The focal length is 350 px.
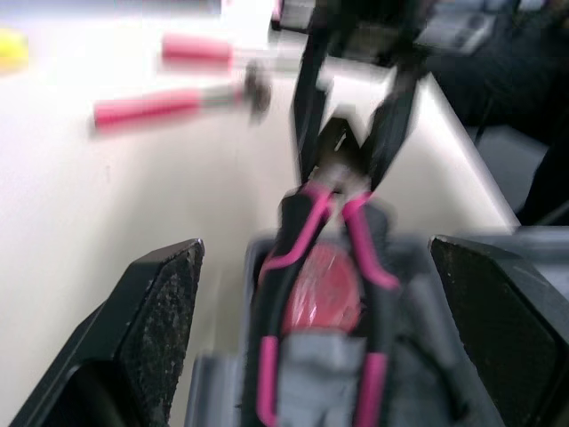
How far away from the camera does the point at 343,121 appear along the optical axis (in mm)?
188

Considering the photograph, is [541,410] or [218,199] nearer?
[541,410]

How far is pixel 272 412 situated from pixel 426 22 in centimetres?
15.4

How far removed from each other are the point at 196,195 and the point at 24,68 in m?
0.34

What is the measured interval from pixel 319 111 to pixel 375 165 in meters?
0.04

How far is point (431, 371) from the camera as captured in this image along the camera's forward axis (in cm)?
17.9

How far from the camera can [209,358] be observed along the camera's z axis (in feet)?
0.56

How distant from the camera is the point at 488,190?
0.29 meters

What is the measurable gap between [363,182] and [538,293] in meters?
0.10

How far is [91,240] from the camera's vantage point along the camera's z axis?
250mm

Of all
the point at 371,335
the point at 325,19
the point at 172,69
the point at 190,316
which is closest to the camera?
the point at 190,316

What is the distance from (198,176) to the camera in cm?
29.7

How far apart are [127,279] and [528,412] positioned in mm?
80

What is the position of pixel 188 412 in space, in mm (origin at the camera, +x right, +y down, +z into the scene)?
(-45, 91, 158)

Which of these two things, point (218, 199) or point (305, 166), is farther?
point (218, 199)

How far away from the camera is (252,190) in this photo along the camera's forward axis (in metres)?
0.28

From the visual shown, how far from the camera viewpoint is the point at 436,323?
19.4 cm

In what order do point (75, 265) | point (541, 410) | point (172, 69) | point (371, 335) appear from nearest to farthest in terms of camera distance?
point (541, 410) → point (371, 335) → point (75, 265) → point (172, 69)

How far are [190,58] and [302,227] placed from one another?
0.36m

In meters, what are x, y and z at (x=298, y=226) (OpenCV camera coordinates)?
(0.005, 0.005, 0.144)

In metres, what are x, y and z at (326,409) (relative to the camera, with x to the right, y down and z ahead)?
(0.019, 0.097, 0.171)

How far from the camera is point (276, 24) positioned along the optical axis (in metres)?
0.17

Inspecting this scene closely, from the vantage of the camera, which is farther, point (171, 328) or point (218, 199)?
point (218, 199)
